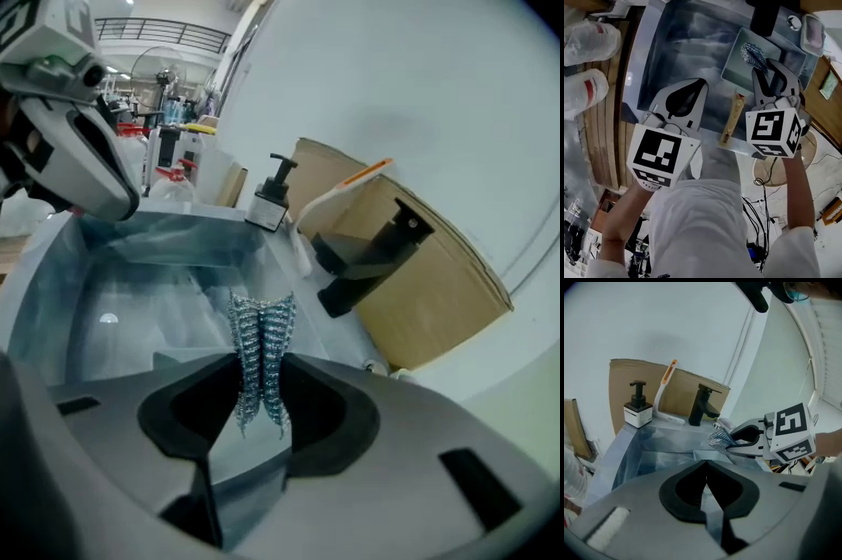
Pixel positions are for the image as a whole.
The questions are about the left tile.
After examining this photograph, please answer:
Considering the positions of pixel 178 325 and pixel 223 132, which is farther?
pixel 223 132

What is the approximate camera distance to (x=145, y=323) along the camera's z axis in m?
0.21

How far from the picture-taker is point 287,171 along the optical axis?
26.1cm

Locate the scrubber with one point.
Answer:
(263, 347)

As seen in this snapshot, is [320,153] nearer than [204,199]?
Yes

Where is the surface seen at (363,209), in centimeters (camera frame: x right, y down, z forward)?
(16.3, -13.4, 28.9)

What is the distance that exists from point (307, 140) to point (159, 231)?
46.9 cm

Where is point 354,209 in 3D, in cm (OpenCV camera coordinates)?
(15.3, -14.0, 30.5)

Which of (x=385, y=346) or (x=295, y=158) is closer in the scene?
(x=385, y=346)

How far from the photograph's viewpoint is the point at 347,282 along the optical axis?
0.719 ft

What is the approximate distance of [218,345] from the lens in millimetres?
264

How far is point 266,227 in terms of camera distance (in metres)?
0.32

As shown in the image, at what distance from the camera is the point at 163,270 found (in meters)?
0.29

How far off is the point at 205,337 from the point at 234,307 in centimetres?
20.1

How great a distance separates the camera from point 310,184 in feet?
1.32

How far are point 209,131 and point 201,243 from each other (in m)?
1.97

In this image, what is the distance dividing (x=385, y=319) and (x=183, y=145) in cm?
128.1

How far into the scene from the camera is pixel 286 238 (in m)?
0.33
